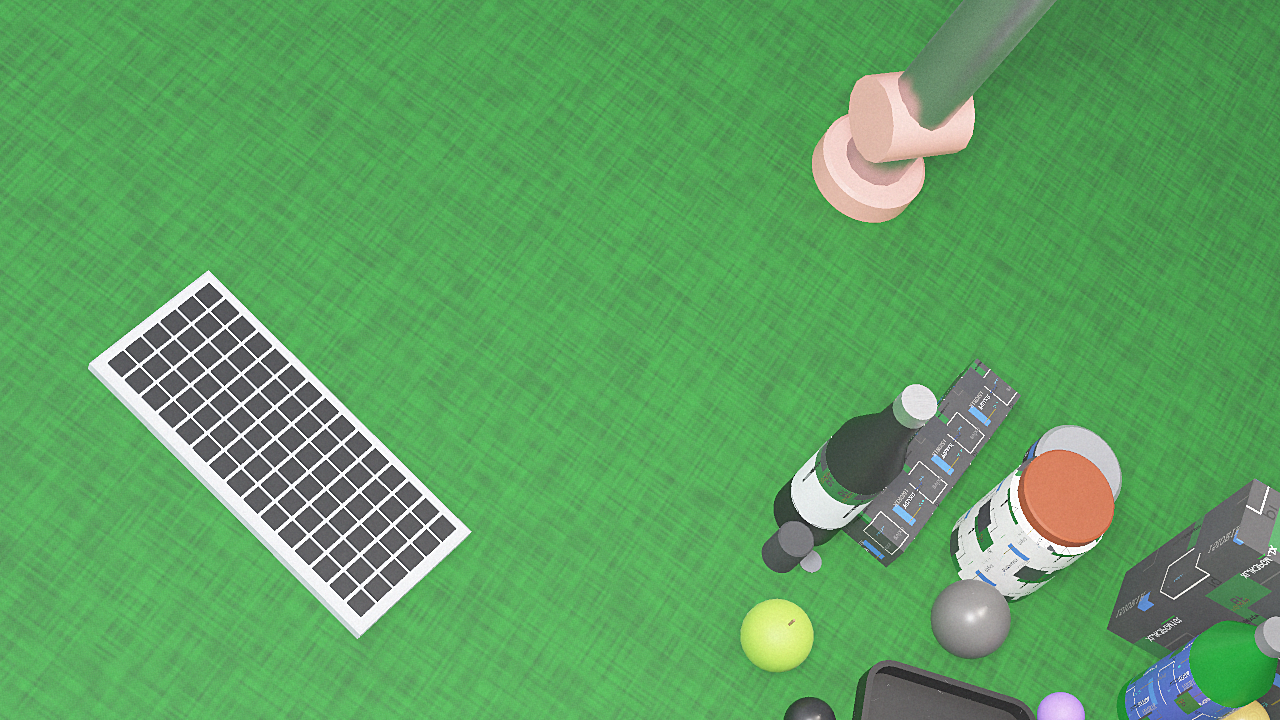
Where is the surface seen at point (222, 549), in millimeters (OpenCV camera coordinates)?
(-323, 147, 1943)

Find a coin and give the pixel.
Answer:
[811, 562]

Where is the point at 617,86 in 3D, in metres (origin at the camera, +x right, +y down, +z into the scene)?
(-0.020, -0.246, 2.255)

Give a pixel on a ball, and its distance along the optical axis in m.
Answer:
[970,619], 2.063 m

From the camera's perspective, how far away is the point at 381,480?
1995mm

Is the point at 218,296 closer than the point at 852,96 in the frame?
Yes

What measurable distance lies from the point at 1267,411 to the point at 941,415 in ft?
1.20

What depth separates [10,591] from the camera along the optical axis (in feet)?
6.15

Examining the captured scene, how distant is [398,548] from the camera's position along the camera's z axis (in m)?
1.97

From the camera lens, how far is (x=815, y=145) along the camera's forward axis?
7.543ft

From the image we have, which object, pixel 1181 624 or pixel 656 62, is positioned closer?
pixel 1181 624

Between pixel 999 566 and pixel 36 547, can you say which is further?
pixel 999 566

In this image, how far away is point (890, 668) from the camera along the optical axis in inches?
81.51

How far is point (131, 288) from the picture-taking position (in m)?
2.01

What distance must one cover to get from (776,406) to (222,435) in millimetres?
488

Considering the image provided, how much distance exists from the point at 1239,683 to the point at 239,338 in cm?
84.7

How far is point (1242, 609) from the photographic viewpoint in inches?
81.44

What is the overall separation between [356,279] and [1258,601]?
788 millimetres

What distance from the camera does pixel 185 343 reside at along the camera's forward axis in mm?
1989
